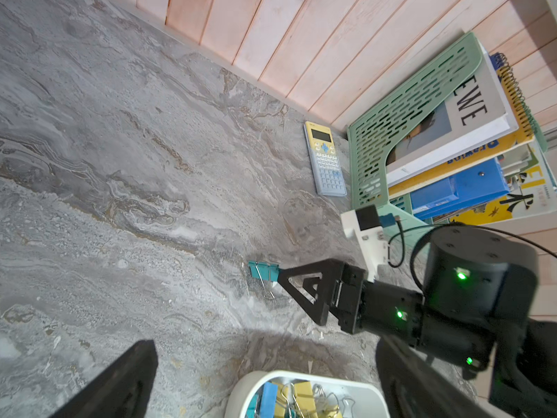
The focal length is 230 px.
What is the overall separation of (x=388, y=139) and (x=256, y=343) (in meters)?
0.461

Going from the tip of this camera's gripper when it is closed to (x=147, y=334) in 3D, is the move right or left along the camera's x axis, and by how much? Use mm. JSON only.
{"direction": "left", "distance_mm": 147}

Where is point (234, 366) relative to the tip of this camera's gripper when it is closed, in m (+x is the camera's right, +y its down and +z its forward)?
(-0.054, 0.142, 0.208)

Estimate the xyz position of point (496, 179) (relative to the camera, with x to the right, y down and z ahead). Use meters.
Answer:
(0.386, -0.048, 0.438)

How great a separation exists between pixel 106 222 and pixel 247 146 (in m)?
0.248

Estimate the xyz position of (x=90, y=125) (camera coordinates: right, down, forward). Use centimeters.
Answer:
(-24.5, -10.1, 29.4)

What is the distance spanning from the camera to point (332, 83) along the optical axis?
1.774 ft

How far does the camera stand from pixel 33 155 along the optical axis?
0.826 ft

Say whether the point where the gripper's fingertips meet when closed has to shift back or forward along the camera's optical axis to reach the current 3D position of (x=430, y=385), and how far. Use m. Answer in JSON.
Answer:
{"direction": "back", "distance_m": 0.025}

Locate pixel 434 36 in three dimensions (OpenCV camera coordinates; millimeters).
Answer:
(293, -306, 466)

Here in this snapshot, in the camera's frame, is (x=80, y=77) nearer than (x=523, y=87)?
Yes

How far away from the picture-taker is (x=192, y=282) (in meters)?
0.305

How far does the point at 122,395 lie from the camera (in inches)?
2.81

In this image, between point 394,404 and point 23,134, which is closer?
point 394,404

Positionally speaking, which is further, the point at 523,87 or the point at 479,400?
the point at 479,400

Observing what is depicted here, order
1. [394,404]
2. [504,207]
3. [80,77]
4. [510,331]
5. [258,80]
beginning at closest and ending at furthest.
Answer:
[394,404], [510,331], [80,77], [258,80], [504,207]

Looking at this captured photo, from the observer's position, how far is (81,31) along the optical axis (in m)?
0.325

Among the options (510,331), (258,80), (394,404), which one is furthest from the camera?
(258,80)

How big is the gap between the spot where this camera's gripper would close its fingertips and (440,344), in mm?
206

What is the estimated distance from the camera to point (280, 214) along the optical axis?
0.420 meters

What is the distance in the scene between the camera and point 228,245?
13.70 inches

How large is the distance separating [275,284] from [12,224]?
12.68 inches

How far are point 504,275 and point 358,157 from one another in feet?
1.394

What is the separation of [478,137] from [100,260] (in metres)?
0.577

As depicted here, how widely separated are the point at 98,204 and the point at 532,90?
86.7 cm

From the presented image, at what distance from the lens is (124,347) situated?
0.245 meters

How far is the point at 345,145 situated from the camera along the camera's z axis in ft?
1.998
